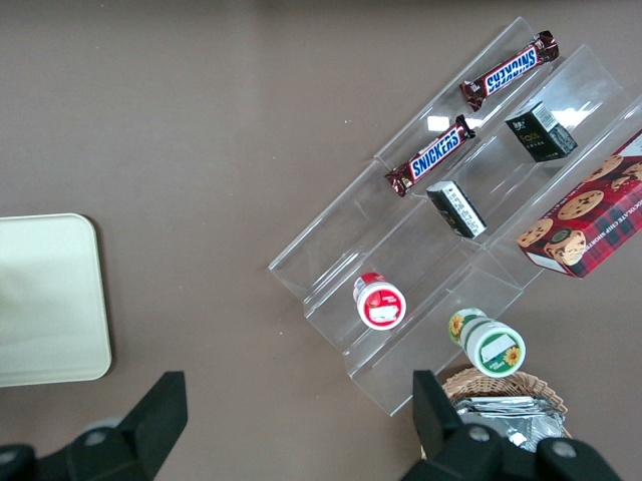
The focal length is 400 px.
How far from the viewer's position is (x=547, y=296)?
620mm

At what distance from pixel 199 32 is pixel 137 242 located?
1.026ft

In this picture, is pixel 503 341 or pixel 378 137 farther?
pixel 378 137

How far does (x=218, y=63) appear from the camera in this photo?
22.34 inches

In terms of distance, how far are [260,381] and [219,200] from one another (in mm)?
288

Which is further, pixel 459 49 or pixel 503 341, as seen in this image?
pixel 459 49

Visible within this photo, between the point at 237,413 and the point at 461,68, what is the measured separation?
2.053 ft

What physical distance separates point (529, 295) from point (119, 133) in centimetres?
65.6

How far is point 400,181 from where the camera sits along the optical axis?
20.36 inches

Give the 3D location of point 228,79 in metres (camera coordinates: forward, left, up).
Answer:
(0.570, 0.141, 0.226)

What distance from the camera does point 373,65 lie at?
1.895 feet

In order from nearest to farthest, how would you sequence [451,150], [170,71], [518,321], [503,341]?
1. [503,341]
2. [451,150]
3. [170,71]
4. [518,321]

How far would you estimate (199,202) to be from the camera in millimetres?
589

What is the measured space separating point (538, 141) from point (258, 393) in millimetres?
531

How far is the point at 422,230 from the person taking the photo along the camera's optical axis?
60.3cm

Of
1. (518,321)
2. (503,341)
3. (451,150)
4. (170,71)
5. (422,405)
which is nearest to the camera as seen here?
(422,405)

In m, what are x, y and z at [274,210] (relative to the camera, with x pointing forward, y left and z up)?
(0.596, 0.079, 0.040)

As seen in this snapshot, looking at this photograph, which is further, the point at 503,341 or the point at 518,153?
the point at 518,153

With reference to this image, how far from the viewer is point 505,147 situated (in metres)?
0.589

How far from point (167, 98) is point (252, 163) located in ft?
0.488

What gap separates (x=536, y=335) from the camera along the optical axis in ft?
2.055

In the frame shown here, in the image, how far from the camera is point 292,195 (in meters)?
0.594

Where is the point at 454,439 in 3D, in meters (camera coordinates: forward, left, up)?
(0.098, -0.031, -0.050)
